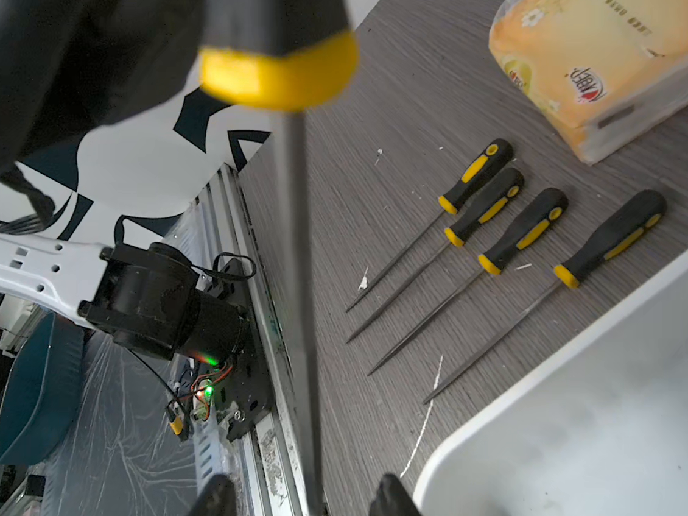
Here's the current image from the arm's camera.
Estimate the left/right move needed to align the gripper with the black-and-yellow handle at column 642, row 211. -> 6.7 in to the right
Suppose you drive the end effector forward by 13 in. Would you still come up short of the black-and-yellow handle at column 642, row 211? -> no
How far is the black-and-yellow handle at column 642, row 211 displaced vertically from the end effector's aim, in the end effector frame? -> 0.6 in up
